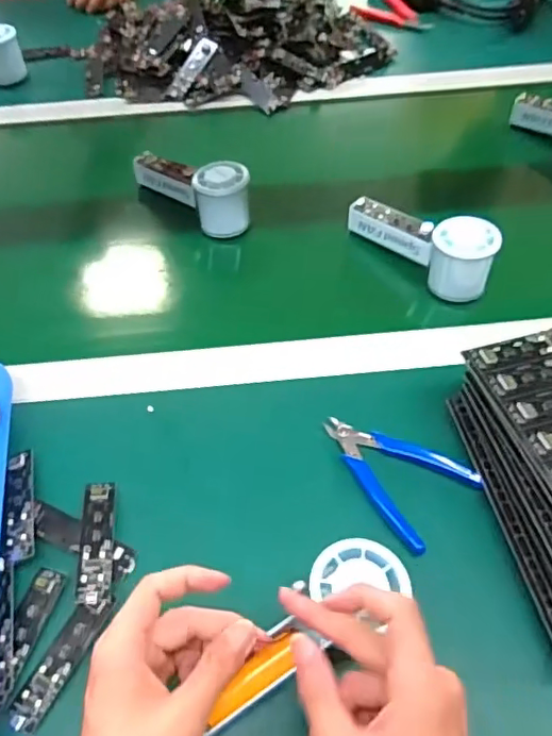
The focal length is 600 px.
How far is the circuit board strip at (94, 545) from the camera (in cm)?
42.4
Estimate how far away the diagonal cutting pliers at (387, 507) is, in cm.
45.8
